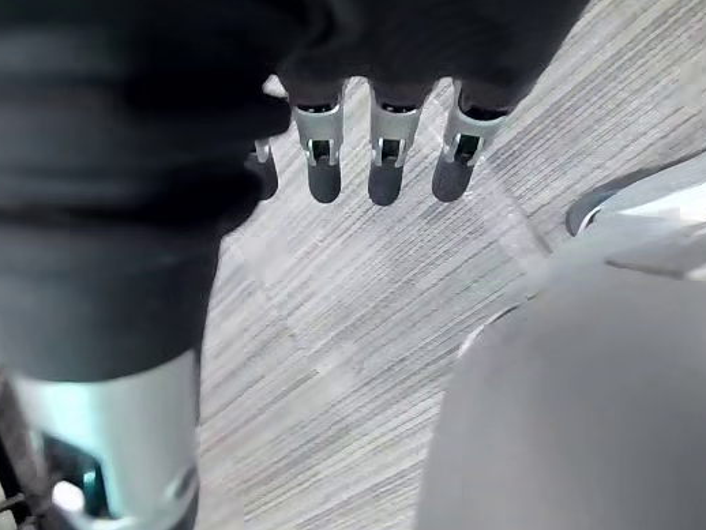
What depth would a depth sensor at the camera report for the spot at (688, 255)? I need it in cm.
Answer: About 14.2cm.
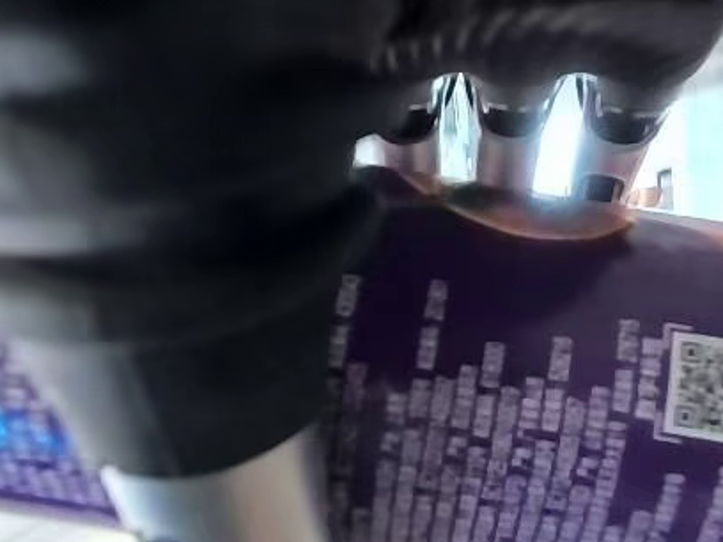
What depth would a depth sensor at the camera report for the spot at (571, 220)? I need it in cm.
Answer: About 9.5cm.
